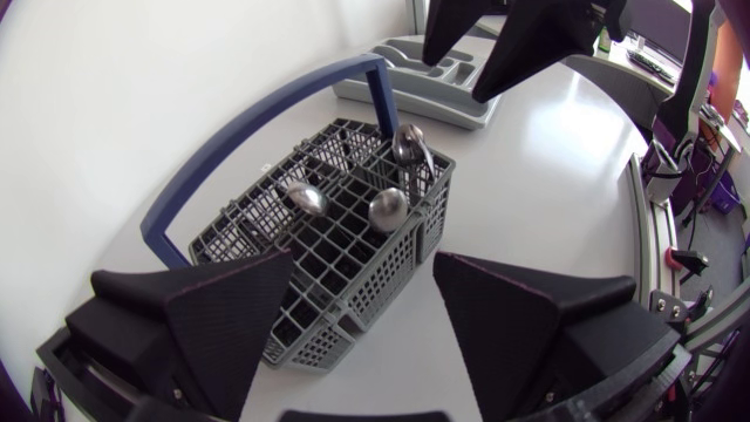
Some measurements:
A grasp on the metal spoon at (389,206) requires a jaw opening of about 2.5 cm.
